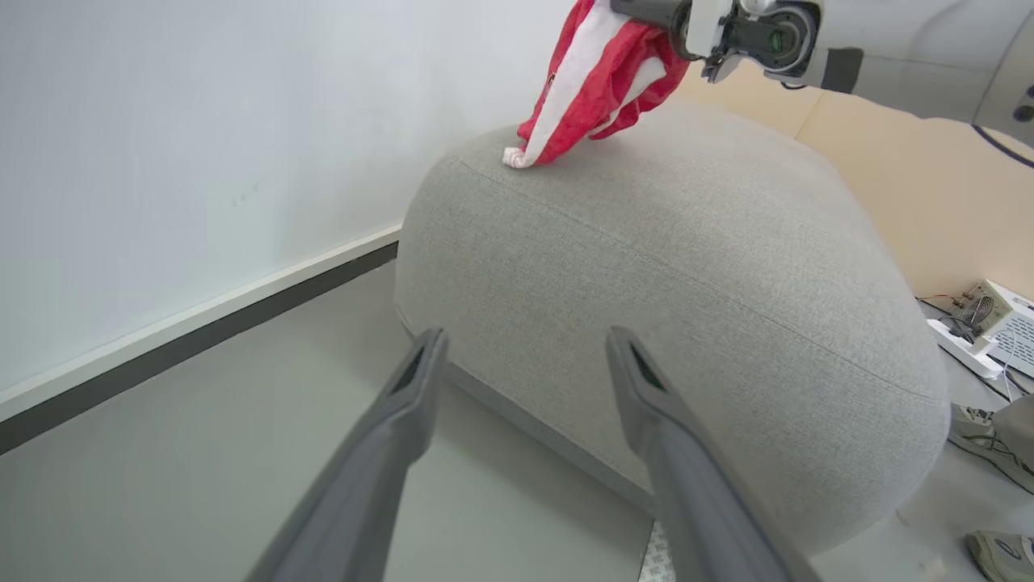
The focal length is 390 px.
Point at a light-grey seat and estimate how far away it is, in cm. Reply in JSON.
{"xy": [687, 267], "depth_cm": 33.5}
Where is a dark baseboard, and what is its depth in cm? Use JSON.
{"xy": [209, 336], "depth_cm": 51.0}
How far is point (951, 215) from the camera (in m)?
1.144
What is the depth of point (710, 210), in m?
0.375
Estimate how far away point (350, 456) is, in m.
0.070
